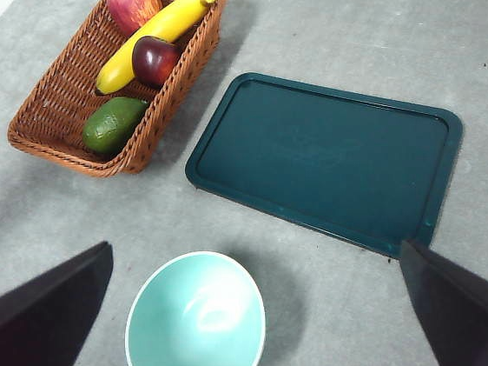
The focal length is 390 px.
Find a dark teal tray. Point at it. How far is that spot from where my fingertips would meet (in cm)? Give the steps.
Where the fingertips would meet: at (259, 253), depth: about 12.3 cm
Dark teal tray: at (323, 161), depth: about 41.5 cm
Ahead = object depth - fingertip depth = 41.5 - 12.3 = 29.2 cm
Right of the fingertips: about 7.0 cm
Down from the fingertips: about -2.7 cm
Total distance = sqrt(ahead^2 + right^2 + down^2) = sqrt(29.2^2 + 7.0^2 + (-2.7)^2) = 30.1 cm
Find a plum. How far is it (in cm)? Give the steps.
Pixel: (154, 59)
Edges: (143, 82), (161, 41)
Size in the image = sqrt((161 - 143)^2 + (82 - 41)^2) = 45 px
Real size: about 5.5 cm
Distance = focal length * real size / size in the image = 390 * 5.5 / 45 = 47.7 cm
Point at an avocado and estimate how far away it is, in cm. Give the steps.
Pixel: (112, 123)
Edges: (94, 151), (127, 97)
Size in the image = sqrt((127 - 94)^2 + (151 - 97)^2) = 63 px
Real size: about 7.4 cm
Distance = focal length * real size / size in the image = 390 * 7.4 / 63 = 45.8 cm
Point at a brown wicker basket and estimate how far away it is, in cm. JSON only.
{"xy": [45, 121], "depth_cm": 50.6}
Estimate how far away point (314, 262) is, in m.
0.37
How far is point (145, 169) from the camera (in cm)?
47.6
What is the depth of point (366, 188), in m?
0.39
